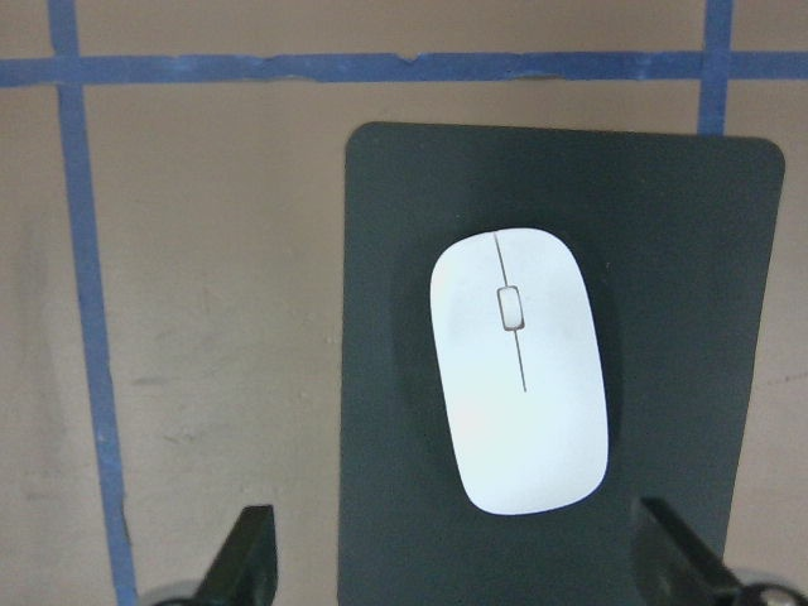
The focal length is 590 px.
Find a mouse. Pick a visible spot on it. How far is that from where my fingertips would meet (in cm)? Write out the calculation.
Where the fingertips would meet: at (449, 514), depth: about 16.0 cm
Mouse: at (518, 350), depth: about 20.9 cm
Forward = object depth - fingertip depth = 20.9 - 16.0 = 4.9 cm
Right of the fingertips: about 2.8 cm
Down from the fingertips: about -4.1 cm
Total distance = sqrt(forward^2 + right^2 + down^2) = sqrt(4.9^2 + 2.8^2 + (-4.1)^2) = 7.0 cm
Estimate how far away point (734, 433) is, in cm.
23.8
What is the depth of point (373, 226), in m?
0.224
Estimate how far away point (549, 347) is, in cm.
21.0
